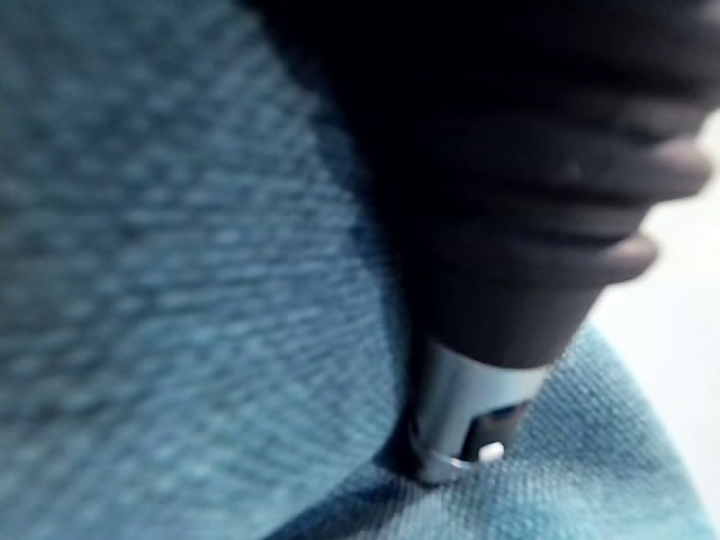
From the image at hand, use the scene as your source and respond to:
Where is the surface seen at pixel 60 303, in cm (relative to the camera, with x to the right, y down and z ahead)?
(-3.3, 0.2, 3.6)

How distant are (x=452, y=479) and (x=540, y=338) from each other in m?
0.040

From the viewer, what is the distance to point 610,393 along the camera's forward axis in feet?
0.288

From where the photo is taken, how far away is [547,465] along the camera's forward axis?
0.084m

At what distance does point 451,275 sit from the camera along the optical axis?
0.205ft

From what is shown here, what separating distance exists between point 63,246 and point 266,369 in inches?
1.12

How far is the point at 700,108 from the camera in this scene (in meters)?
0.048

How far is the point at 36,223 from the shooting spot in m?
0.035

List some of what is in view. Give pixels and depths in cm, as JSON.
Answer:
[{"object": "teal woven-fabric cushion", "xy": [170, 281], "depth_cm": 4.1}]

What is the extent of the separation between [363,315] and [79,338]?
40 mm

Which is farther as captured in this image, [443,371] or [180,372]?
[443,371]

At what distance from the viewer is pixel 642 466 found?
93mm

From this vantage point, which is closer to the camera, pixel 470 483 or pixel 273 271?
pixel 273 271

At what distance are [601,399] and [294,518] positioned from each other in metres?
0.078

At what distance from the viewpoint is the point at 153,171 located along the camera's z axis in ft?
0.131

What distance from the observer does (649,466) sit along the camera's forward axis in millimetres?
90

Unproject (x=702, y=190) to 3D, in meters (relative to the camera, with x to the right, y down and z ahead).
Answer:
(0.056, -0.015, 0.057)
